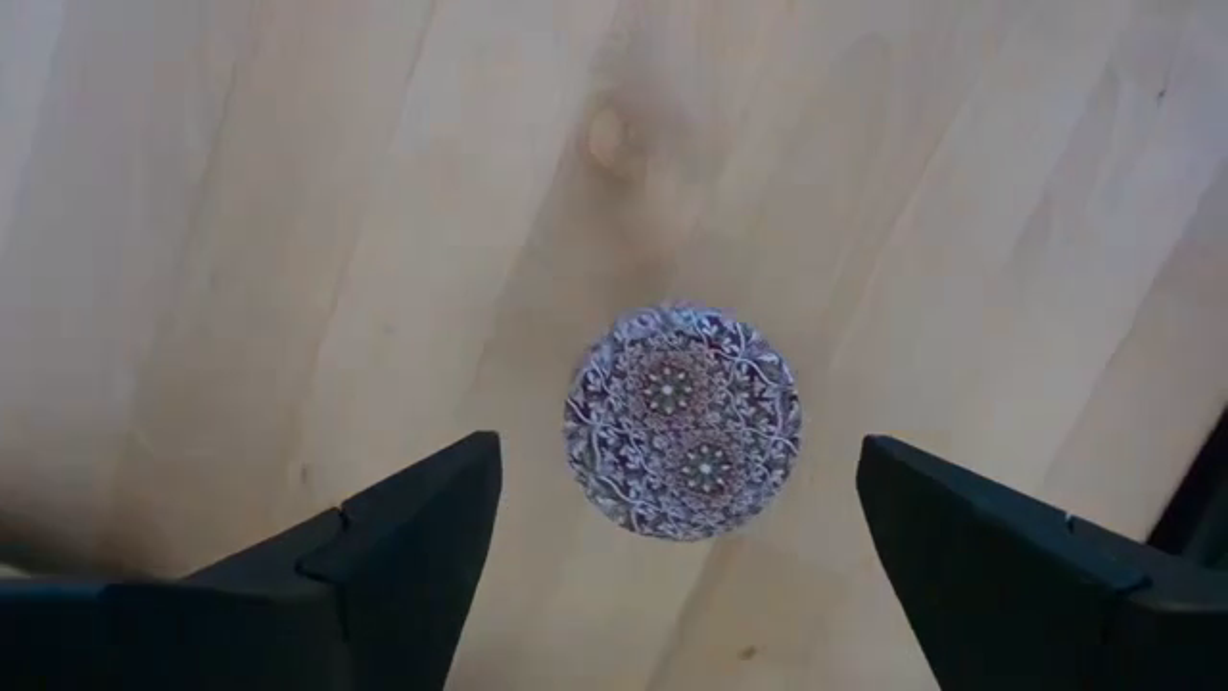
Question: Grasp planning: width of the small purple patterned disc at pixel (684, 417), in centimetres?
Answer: 6.1 centimetres

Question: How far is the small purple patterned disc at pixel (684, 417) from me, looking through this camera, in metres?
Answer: 0.162 metres

